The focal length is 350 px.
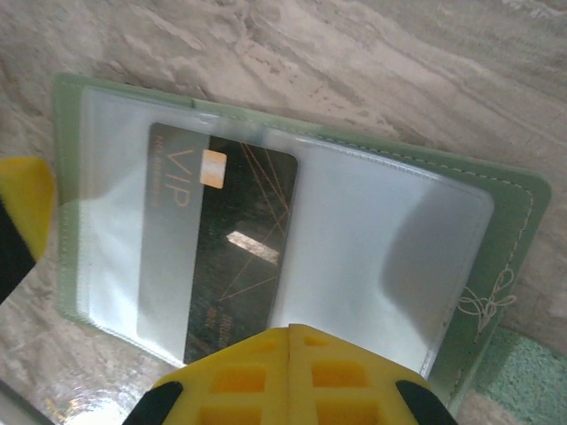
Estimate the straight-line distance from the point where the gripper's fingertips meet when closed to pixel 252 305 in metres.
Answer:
0.03

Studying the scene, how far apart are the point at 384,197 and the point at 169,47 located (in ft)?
0.28

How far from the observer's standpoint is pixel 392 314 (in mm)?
103

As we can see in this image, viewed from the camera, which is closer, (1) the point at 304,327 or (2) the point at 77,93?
(1) the point at 304,327

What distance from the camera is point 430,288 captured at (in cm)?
9.7

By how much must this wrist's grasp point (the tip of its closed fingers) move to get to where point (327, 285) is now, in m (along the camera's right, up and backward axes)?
(0.012, 0.013, -0.015)

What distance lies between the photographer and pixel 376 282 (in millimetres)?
102

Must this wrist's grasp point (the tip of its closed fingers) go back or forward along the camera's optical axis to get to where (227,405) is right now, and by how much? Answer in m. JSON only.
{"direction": "back", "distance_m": 0.035}

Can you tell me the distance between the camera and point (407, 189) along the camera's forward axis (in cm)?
9.5

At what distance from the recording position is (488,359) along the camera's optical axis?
0.314 ft

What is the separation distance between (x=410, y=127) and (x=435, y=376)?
2.88 inches

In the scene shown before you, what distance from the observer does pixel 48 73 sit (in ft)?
0.46

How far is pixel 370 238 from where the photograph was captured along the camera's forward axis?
3.96 inches

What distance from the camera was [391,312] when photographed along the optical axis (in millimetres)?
103

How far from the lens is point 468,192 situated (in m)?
0.09

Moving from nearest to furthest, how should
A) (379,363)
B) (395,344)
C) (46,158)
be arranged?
1. (379,363)
2. (395,344)
3. (46,158)

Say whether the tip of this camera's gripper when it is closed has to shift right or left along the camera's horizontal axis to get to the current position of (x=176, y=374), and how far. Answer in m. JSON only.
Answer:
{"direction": "left", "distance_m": 0.022}

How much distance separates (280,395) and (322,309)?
2.04 inches

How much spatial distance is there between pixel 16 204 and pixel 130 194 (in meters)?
0.04

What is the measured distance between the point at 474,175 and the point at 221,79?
80 mm

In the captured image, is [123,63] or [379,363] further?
[123,63]

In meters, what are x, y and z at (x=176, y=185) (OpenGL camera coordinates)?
(-0.038, 0.010, -0.123)

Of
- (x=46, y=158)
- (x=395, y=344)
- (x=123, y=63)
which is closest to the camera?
(x=395, y=344)

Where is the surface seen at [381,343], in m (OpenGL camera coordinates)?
(0.030, -0.040, -0.105)

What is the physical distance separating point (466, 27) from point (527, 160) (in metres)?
0.04

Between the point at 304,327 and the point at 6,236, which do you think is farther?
the point at 6,236

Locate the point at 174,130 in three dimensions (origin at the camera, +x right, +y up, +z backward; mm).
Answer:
(-38, 28, -119)
